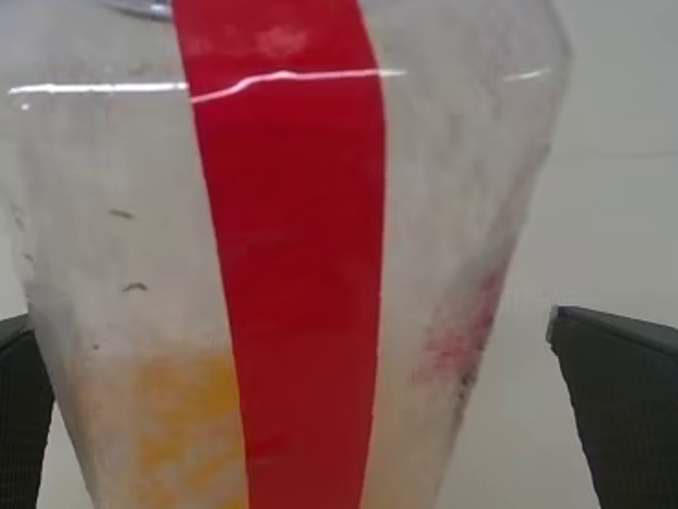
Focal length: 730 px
Prompt: Compute the depth of the spot at pixel x=284, y=205 in camera coordinates.
[A] 6cm
[B] 12cm
[C] 21cm
[D] 3cm
Response: [A] 6cm

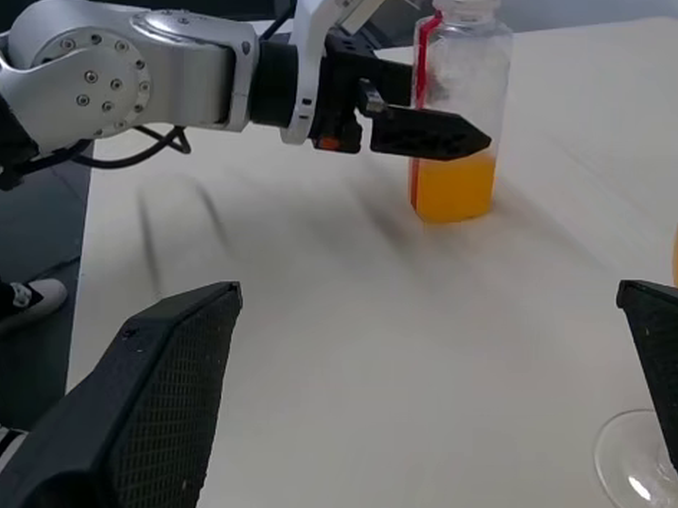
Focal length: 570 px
Prompt: Compute the depth of the spot at pixel x=121, y=122 in camera coordinates.
[A] 80cm
[B] 49cm
[C] 30cm
[D] 19cm
Response: [C] 30cm

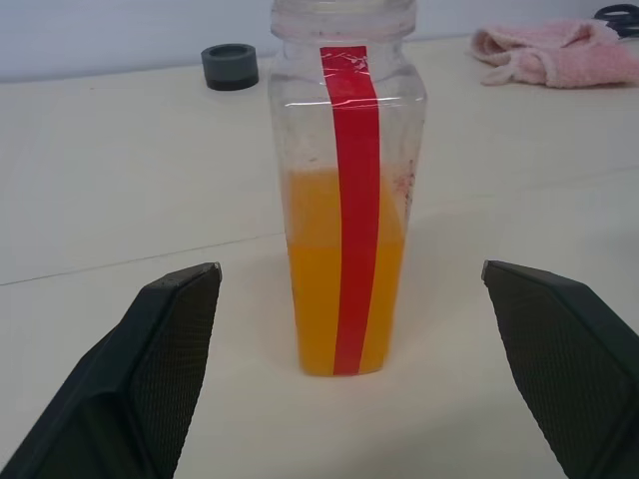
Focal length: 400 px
Prompt: Compute the depth of the spot at pixel x=319, y=50 in camera coordinates.
[A] 11cm
[B] 18cm
Response: [A] 11cm

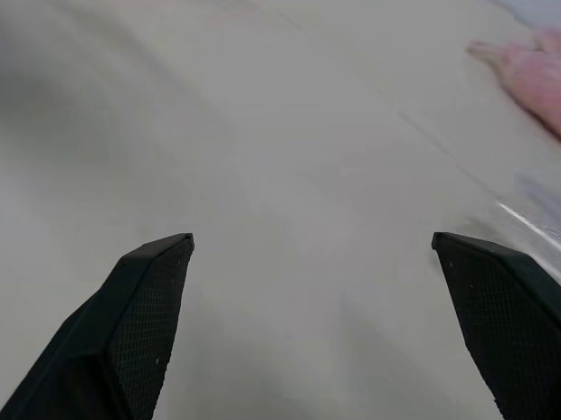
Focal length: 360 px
Prompt: Compute the depth of the spot at pixel x=90, y=33 in camera coordinates.
[A] 12cm
[B] 24cm
Response: [B] 24cm

